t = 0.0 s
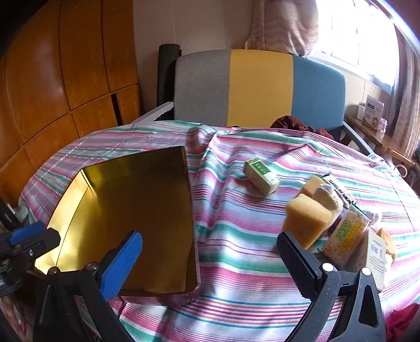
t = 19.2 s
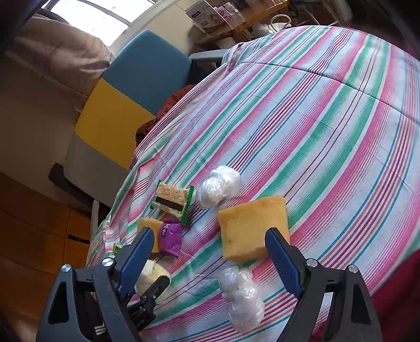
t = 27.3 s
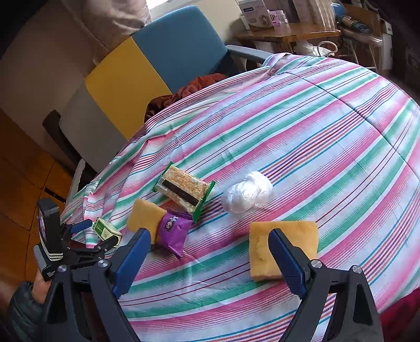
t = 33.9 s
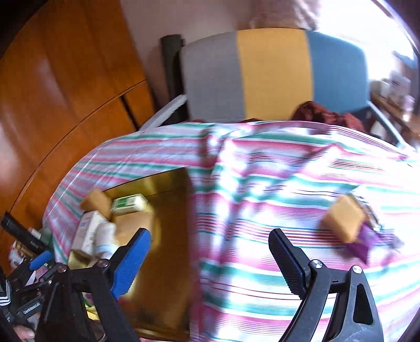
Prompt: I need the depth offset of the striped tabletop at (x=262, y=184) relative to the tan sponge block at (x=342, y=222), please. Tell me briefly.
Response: By about 11.6 cm.

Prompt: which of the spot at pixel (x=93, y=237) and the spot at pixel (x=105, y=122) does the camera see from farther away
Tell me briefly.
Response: The more distant is the spot at pixel (x=105, y=122).

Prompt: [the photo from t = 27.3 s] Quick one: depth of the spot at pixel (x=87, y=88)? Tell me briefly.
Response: Roughly 60.0 cm.

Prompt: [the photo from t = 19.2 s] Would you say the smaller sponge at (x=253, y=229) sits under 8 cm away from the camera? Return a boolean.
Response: false

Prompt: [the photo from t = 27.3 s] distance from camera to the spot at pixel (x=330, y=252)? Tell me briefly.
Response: The camera is 12.6 cm from the spot at pixel (x=330, y=252).

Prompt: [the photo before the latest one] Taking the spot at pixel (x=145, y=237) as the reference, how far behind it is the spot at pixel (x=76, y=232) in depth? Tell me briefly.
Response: About 13.1 cm.

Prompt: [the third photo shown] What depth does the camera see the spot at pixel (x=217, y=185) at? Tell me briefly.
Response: Looks like 23.9 cm.

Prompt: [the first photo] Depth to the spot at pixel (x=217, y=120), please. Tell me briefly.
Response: Roughly 96.1 cm.

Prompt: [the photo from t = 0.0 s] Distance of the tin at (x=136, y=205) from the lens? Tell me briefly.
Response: About 27.8 cm from the camera.

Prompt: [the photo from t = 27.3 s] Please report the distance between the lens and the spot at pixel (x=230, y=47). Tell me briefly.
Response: Maybe 62.9 cm.

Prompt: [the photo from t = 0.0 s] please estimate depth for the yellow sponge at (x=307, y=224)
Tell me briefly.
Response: Roughly 15.4 cm.

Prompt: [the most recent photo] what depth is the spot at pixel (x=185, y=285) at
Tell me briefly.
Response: Around 20.1 cm.

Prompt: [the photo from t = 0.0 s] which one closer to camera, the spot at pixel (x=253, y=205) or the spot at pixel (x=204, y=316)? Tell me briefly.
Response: The spot at pixel (x=204, y=316), I think.

